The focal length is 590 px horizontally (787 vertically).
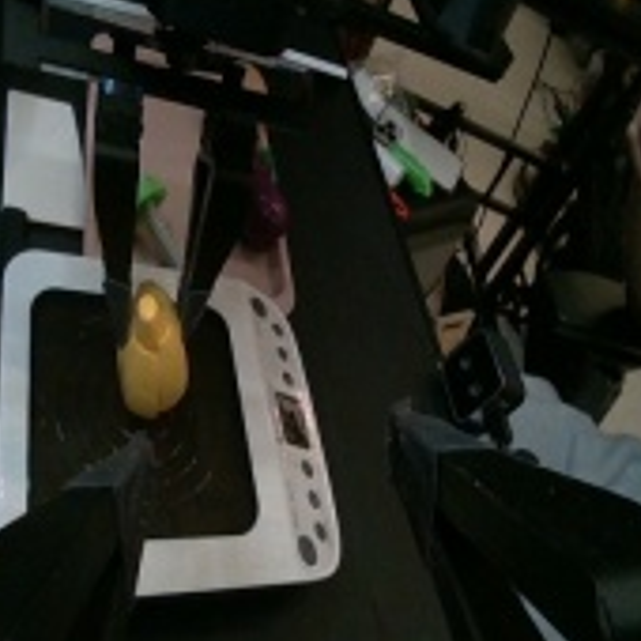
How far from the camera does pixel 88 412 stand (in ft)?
0.931

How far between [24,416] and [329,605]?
174 millimetres

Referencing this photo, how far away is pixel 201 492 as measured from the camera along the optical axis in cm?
29.2

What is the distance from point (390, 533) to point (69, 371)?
20.0cm

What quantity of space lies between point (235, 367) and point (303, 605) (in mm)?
106

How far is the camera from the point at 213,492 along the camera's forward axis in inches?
11.62

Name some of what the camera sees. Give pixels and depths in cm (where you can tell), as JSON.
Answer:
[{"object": "banana", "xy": [148, 352]}, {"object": "stove", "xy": [303, 473], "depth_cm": 32.7}]

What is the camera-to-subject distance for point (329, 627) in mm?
311

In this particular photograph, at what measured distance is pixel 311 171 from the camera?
51.5cm

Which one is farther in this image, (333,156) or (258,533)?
(333,156)

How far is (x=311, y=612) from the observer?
0.310 m

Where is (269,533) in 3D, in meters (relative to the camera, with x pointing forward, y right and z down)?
(0.297, -0.026, 0.081)

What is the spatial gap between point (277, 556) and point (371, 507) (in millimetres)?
89

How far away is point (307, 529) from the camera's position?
1.012ft

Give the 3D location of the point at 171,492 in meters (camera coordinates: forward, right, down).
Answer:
(0.285, -0.074, 0.064)

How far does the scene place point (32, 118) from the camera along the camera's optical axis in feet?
1.310
